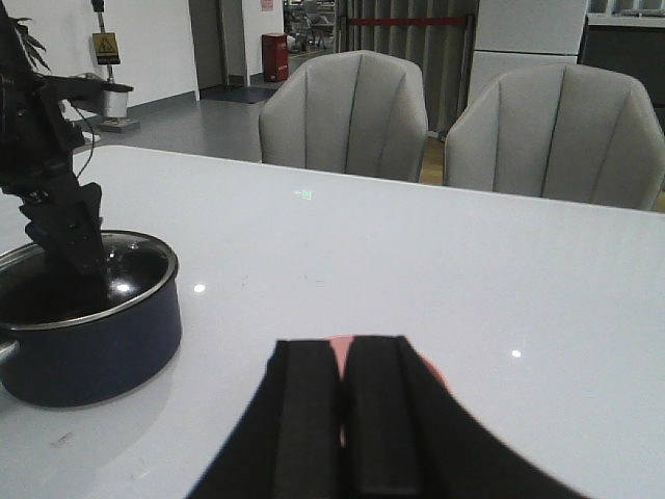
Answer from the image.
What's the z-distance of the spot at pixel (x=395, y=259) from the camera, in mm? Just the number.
684
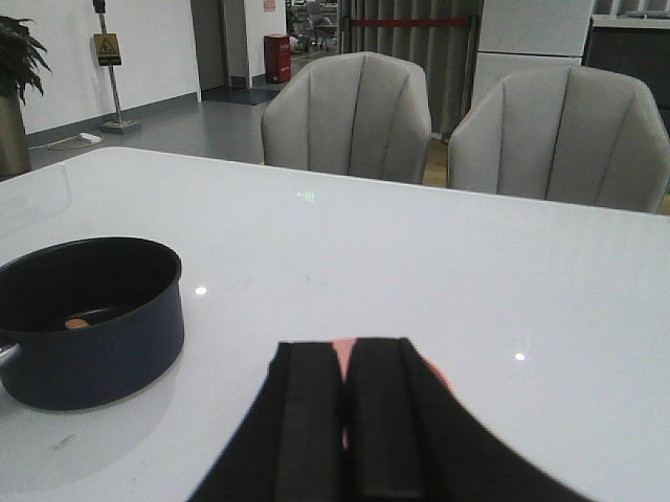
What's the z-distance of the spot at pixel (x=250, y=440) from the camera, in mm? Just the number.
82
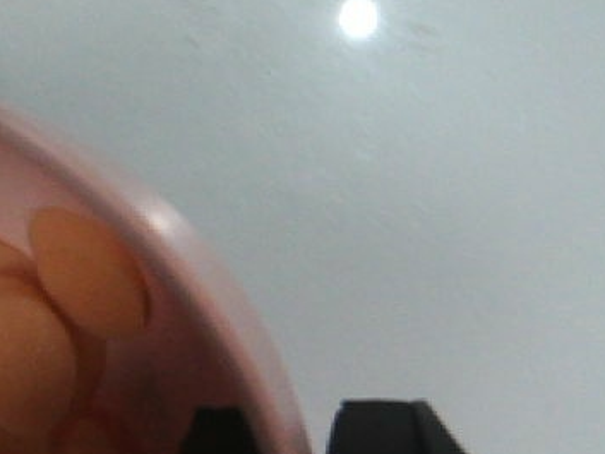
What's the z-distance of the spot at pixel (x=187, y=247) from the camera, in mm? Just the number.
304
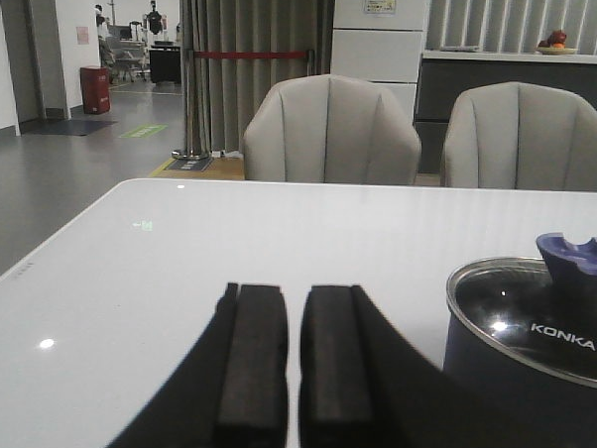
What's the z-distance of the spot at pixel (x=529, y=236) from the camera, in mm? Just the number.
718
